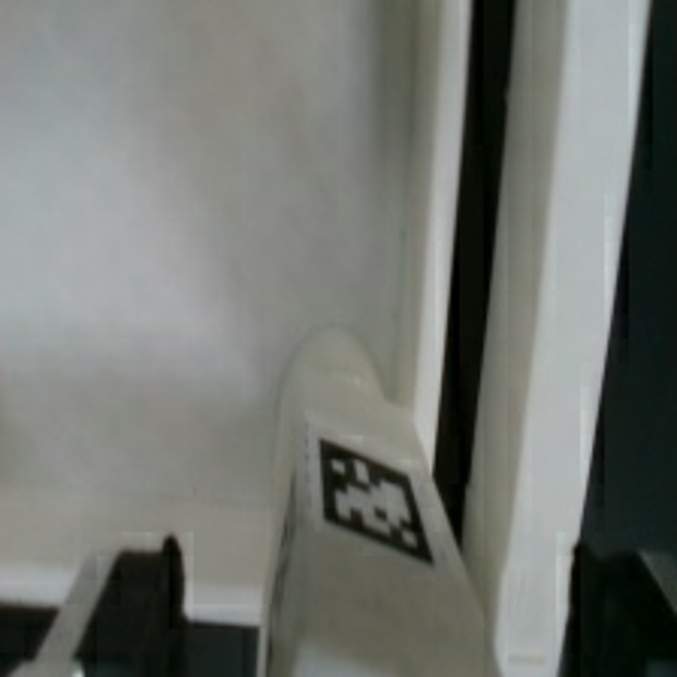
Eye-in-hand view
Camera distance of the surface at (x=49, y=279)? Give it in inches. about 5.5 inches
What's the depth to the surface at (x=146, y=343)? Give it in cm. about 14.5 centimeters
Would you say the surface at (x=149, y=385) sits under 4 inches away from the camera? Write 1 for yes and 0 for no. 0
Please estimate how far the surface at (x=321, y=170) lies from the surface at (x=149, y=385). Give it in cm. about 6.5 centimeters
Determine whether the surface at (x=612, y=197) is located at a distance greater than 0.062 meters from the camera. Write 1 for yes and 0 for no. 1
